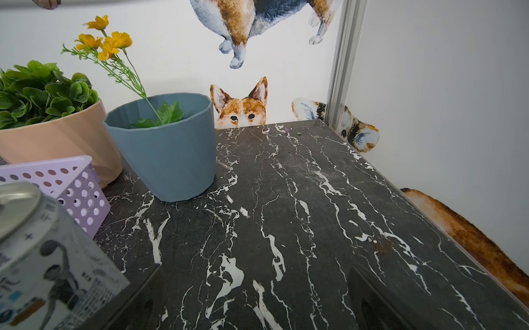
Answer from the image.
side shift to align with the slim silver can (cm): left 9.6
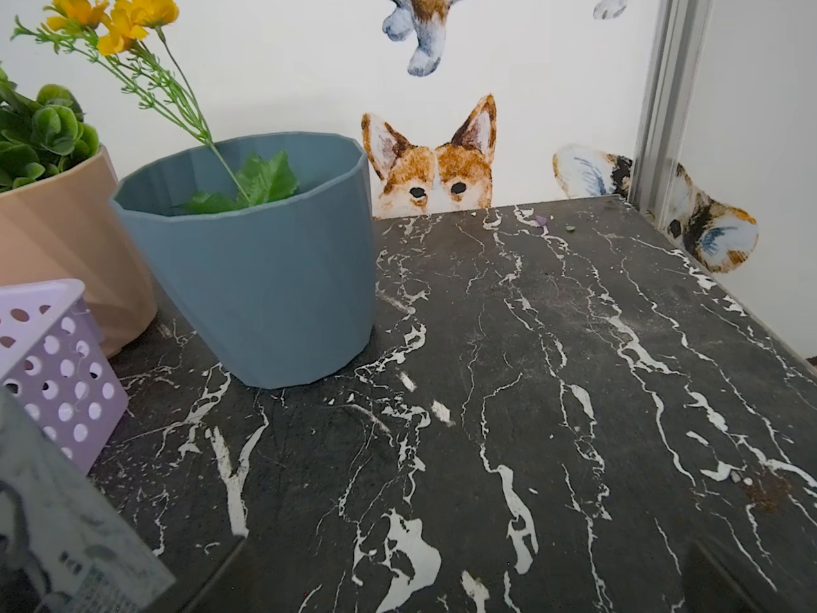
side shift to align with the slim silver can (cm): left 9.6
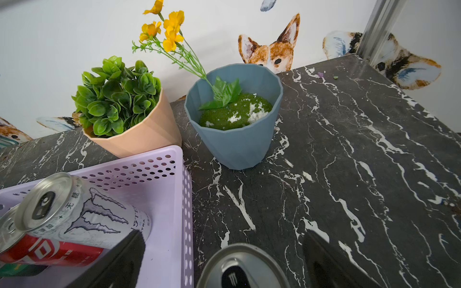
side shift to align with the slim silver can seen at (66, 210) (cm): left 15.0
